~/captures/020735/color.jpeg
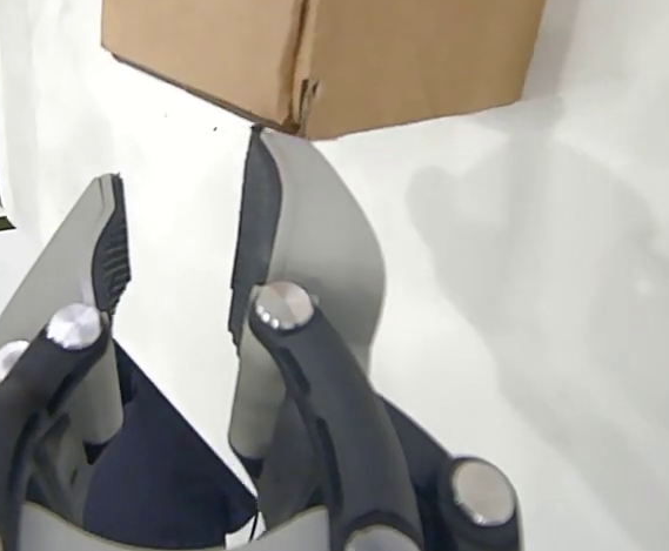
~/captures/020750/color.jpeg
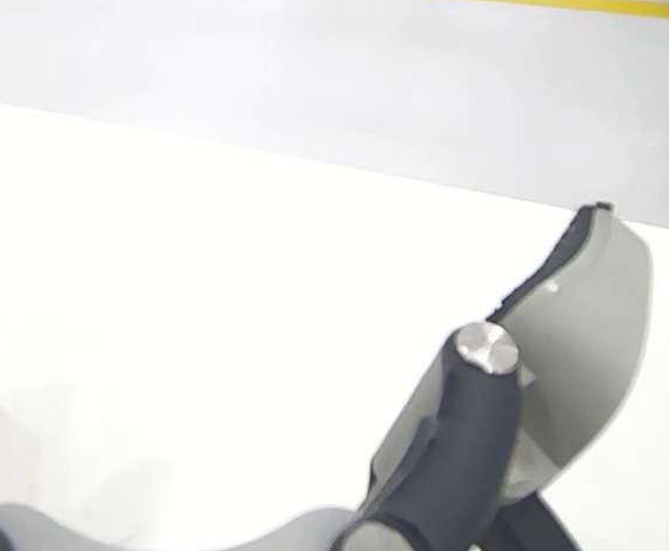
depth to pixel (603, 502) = 32.4 cm
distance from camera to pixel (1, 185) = 42.1 cm
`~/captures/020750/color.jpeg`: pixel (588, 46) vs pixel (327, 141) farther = Pixel (588, 46)
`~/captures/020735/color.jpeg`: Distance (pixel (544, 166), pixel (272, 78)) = 8.5 cm
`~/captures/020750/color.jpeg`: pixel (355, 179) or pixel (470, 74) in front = Pixel (355, 179)
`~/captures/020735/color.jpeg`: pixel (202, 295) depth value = 29.8 cm
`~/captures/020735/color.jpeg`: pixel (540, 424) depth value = 18.1 cm
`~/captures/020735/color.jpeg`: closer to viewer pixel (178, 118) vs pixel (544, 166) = Pixel (544, 166)
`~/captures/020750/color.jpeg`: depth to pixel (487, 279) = 39.5 cm
